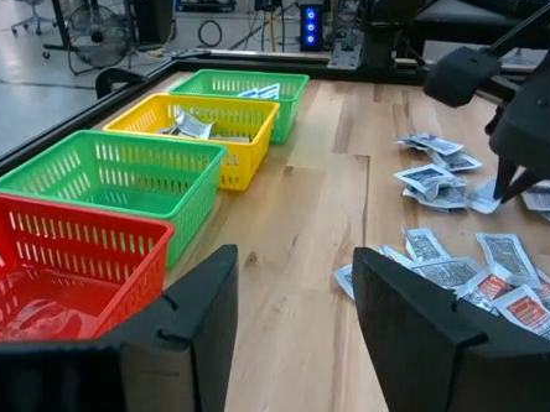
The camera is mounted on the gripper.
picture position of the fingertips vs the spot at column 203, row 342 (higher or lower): higher
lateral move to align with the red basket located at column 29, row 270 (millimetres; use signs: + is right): -187
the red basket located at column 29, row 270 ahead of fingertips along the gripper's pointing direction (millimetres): 165
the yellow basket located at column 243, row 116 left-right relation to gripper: left
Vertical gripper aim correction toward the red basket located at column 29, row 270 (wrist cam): down
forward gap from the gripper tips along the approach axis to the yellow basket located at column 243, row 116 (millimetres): 372
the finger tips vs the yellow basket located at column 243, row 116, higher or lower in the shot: lower
